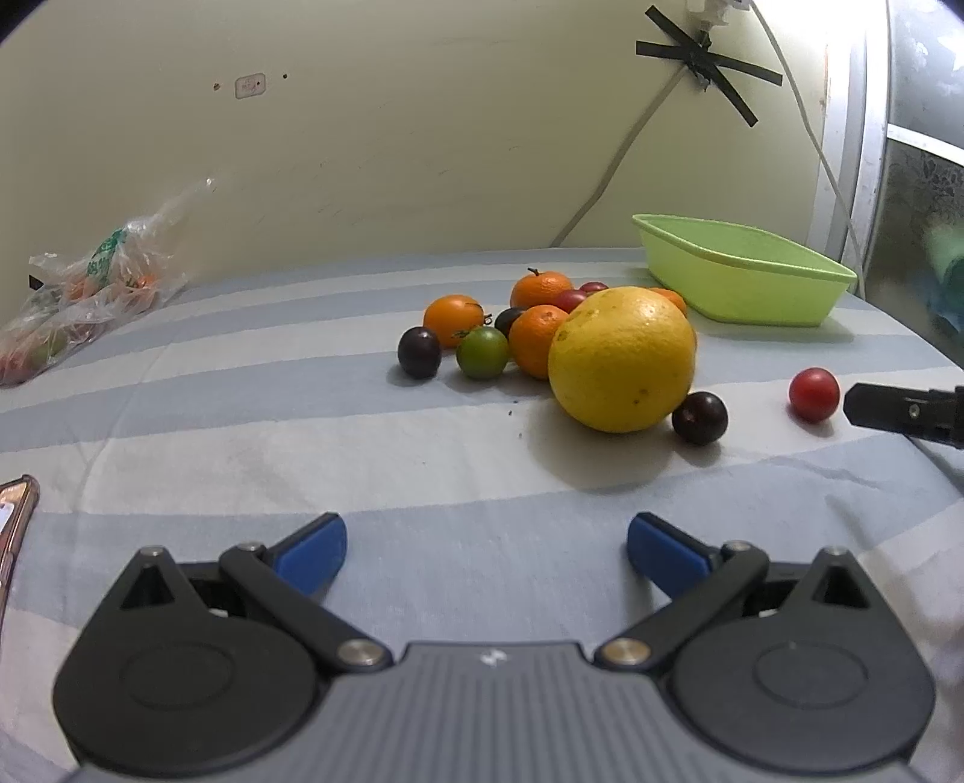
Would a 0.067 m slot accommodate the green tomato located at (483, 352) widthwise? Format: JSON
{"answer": true}

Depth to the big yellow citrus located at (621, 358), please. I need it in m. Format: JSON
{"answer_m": 0.166}

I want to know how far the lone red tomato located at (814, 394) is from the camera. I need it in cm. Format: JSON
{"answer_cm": 19.6}

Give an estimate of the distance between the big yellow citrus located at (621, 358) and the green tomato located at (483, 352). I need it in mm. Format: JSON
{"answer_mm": 82}

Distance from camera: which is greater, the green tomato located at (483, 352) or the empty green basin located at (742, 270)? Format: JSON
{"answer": "empty green basin"}

